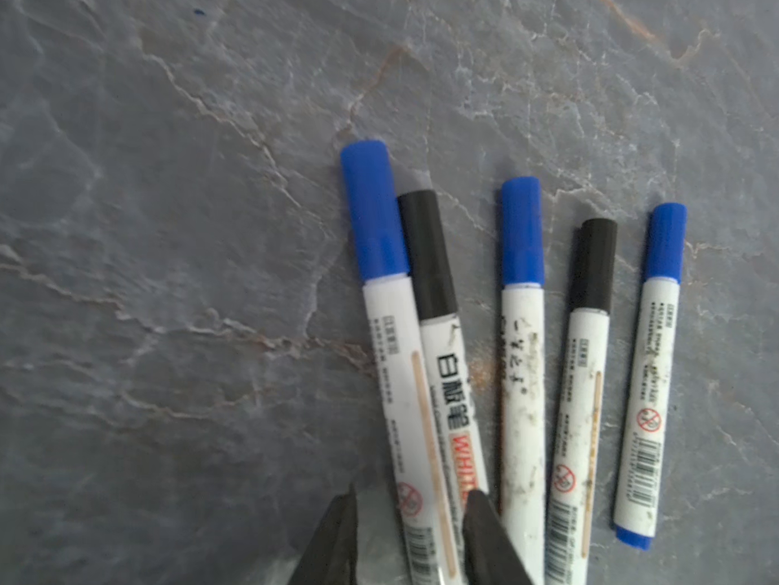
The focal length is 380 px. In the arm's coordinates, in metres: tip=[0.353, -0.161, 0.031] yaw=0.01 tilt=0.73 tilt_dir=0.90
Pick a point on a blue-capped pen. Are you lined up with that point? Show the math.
Blue-capped pen: pixel (383, 330)
Going straight down, the gripper lands at: (368, 494)
Error right in the picture ≈ -0.001 m
Error up in the picture ≈ 0.044 m
Picture right, in the arm's axes = (cos(yaw), sin(yaw)) = (cos(0.01), sin(0.01)) = (1.000, 0.010)
Picture up, in the arm's axes = (-sin(yaw), cos(yaw)) = (-0.010, 1.000)
Move = error right · picture right + error up · picture up = -0.001 · (1.000, 0.010) + 0.044 · (-0.010, 1.000) = (-0.001, 0.044) m
New position = tip + move = (0.353, -0.161) + (-0.001, 0.044) = (0.352, -0.117) m
Length of the move = √((-0.001)² + 0.044²) = 0.044 m
Lined up (within 0.02 m)? 0.044 ≥ 0.02, so no
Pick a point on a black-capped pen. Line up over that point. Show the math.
Black-capped pen: pixel (438, 343)
Going straight down, the gripper lands at: (368, 494)
Error right in the picture ≈ 0.016 m
Error up in the picture ≈ 0.040 m
Picture right, in the arm's axes = (cos(yaw), sin(yaw)) = (cos(0.01), sin(0.01)) = (1.000, 0.010)
Picture up, in the arm's axes = (-sin(yaw), cos(yaw)) = (-0.010, 1.000)
Move = error right · picture right + error up · picture up = 0.016 · (1.000, 0.010) + 0.040 · (-0.010, 1.000) = (0.016, 0.040) m
New position = tip + move = (0.353, -0.161) + (0.016, 0.040) = (0.369, -0.121) m
Length of the move = √(0.016² + 0.040²) = 0.043 m
Lined up already (within 0.02 m)? 0.043 ≥ 0.02, so no
